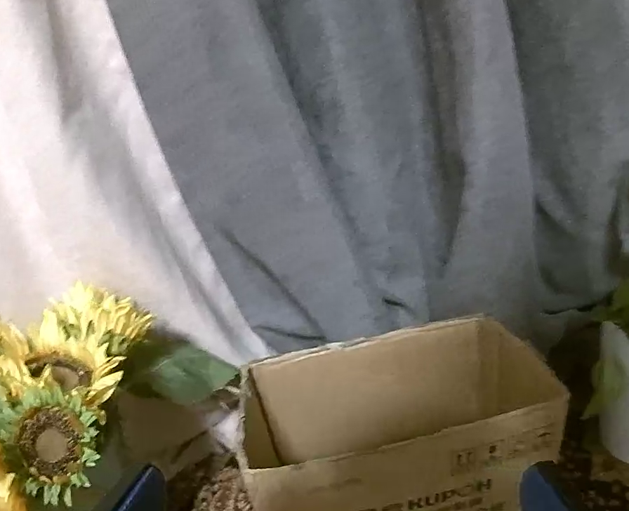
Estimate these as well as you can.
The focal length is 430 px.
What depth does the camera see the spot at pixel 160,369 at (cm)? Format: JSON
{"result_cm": 34.5}

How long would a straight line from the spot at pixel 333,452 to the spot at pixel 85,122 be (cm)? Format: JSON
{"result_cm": 39.6}

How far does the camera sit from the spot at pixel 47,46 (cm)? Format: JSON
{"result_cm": 29.9}

